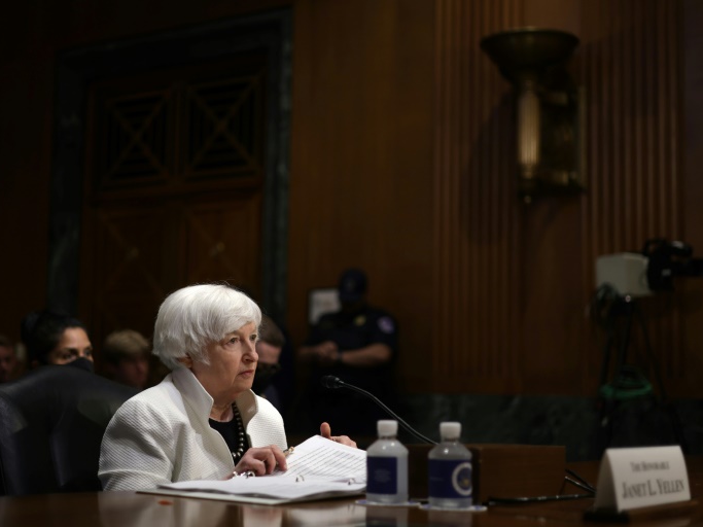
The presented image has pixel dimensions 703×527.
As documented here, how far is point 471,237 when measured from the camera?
7263 millimetres

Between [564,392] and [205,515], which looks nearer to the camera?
[205,515]

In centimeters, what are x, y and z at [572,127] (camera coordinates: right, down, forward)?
(141, -87, 696)

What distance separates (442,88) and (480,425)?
7.53ft

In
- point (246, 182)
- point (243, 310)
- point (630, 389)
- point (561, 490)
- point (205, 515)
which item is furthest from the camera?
point (246, 182)

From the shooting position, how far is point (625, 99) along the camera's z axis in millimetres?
6815

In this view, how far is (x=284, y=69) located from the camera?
8.23 m

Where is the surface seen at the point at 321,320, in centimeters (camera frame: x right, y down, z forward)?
(-20, 39, 750)

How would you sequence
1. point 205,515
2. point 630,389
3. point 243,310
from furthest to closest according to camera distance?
1. point 630,389
2. point 243,310
3. point 205,515

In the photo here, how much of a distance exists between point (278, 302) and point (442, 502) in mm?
6102

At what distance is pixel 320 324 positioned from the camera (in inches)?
294

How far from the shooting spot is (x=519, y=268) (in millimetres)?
7068

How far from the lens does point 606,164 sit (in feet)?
22.4

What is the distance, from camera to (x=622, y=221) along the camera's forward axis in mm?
6745

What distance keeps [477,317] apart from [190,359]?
4.39 metres

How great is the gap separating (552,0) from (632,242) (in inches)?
66.4

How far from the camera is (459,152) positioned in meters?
7.38

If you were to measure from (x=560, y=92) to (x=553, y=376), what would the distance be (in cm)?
180

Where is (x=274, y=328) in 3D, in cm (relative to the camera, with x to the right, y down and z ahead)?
(-39, 33, 553)

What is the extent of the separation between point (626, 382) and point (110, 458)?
430 cm

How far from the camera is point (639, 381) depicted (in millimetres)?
6315

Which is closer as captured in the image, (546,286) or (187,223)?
(546,286)
